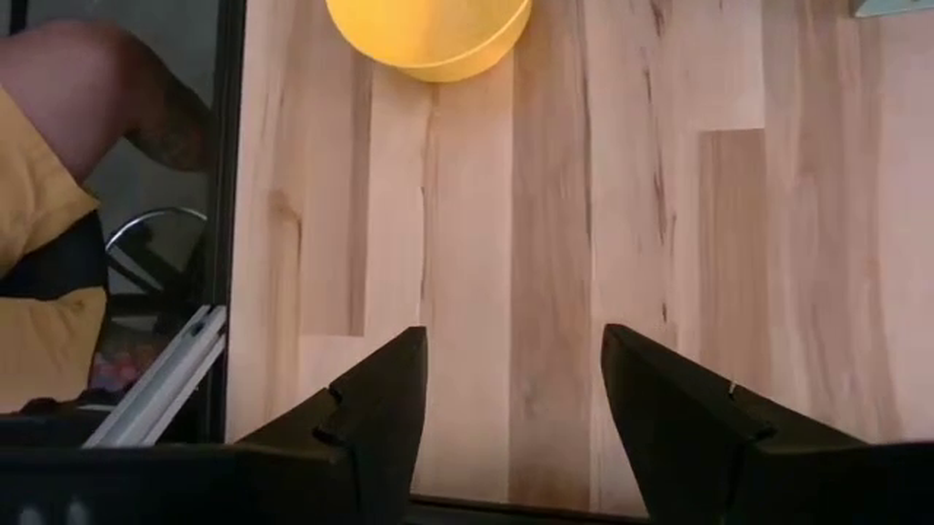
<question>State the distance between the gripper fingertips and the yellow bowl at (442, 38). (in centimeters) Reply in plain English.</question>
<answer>Straight-line range from the fingertips to the yellow bowl at (442, 38): 23.4 centimeters.</answer>
